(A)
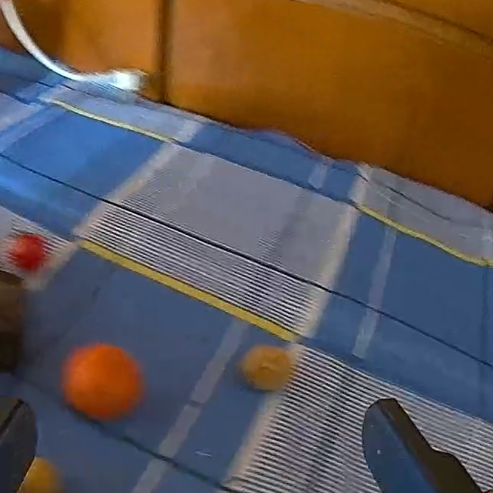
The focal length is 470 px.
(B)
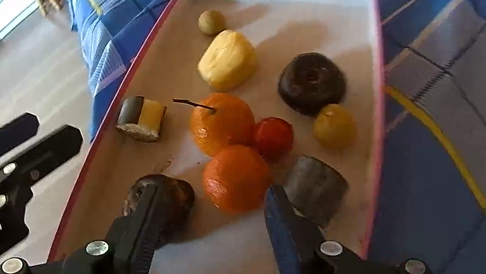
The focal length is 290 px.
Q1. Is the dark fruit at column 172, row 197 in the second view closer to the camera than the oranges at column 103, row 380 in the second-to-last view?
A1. yes

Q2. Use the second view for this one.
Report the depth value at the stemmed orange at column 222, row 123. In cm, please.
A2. 17.3 cm

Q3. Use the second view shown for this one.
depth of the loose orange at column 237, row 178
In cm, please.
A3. 15.1 cm

